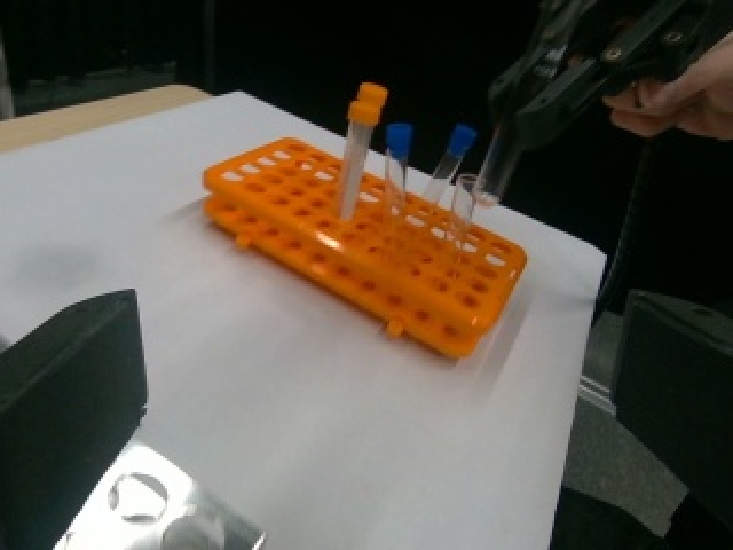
From where the picture was taken, pixel x=587, y=312 is about 17.7 in away.
The depth of pixel x=681, y=58 is 8.5 in.
Along the camera's viewing axis, pixel x=191, y=115 is 22.1 in out.
Of the pair pixel x=108, y=170 and pixel x=667, y=418, the one farther out is pixel x=108, y=170.
Between pixel x=33, y=35 and pixel x=516, y=496, the greater distance from the camera belongs to pixel x=33, y=35.
